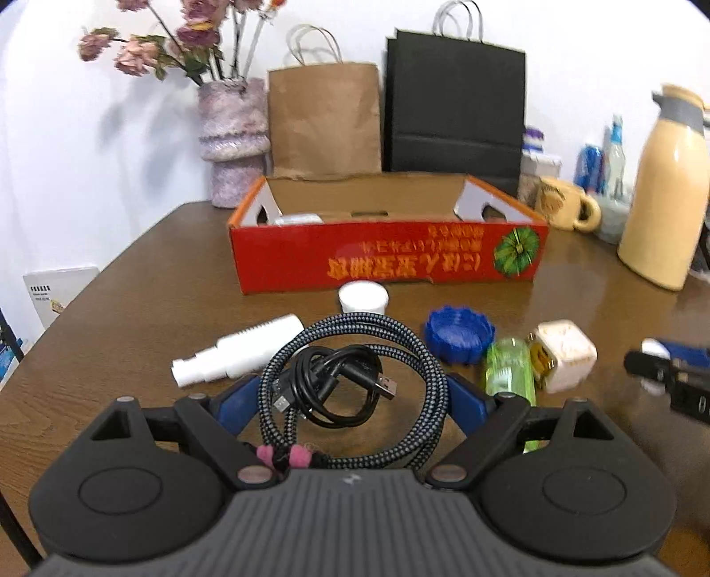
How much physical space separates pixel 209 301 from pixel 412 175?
1.144ft

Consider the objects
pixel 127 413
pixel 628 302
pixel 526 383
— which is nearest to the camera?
pixel 127 413

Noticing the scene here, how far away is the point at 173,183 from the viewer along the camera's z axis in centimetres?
63.0

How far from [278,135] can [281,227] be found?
377 mm

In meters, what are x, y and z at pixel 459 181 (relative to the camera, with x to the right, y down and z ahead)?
(0.169, -0.184, 0.490)

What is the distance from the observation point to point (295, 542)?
41mm

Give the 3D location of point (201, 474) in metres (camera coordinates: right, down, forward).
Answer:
(-0.031, 0.036, 0.055)

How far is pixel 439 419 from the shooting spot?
12.0cm

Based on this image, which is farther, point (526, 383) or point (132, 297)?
point (132, 297)

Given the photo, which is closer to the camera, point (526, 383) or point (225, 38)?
point (526, 383)

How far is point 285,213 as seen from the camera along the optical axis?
49.1 centimetres

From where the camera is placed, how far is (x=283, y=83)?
1.667ft

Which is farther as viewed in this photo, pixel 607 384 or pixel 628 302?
pixel 628 302

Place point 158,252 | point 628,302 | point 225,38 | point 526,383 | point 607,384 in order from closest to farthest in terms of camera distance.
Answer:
point 526,383 → point 607,384 → point 628,302 → point 158,252 → point 225,38

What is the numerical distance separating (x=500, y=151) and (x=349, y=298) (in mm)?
449

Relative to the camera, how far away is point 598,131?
581mm

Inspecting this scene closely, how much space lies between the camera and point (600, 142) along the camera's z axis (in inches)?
23.51

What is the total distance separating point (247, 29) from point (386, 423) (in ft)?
2.301

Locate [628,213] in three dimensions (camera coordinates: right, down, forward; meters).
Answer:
(0.489, -0.148, 0.426)

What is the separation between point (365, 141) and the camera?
1.806 feet

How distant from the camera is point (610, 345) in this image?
23.9cm

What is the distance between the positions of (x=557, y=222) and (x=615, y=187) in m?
0.323

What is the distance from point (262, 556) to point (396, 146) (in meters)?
0.569
